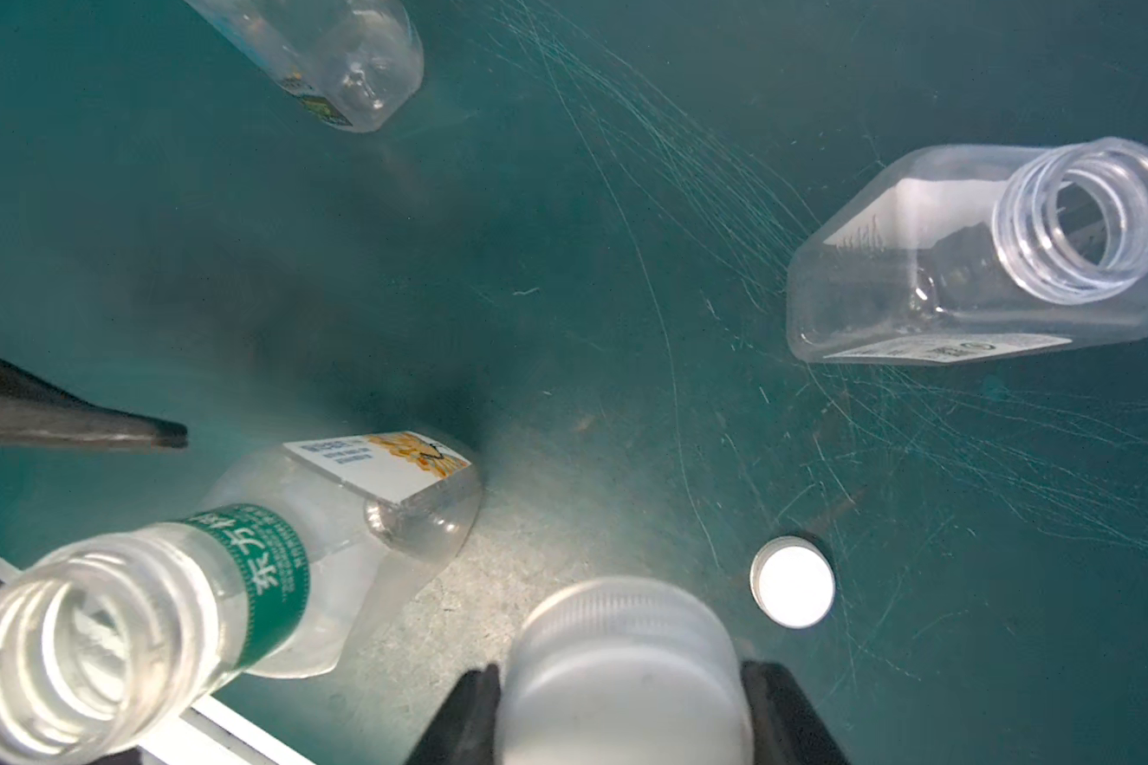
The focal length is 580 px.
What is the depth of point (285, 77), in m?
0.267
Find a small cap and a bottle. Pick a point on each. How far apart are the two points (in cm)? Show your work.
Small cap: at (788, 567), depth ≈ 29.7 cm
Bottle: at (996, 249), depth ≈ 17.3 cm
Difference in the image plane ≈ 12.8 cm
Depth difference = 29.7 − 17.3 = 12.4 cm
Straight-line distance = √(difference in the image plane² + depth difference²) = √(12.8² + 12.4²) = 17.8 cm
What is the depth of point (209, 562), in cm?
14.7
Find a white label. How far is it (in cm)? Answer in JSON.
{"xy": [390, 465], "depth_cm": 22.6}
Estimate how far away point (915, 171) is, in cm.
18.8
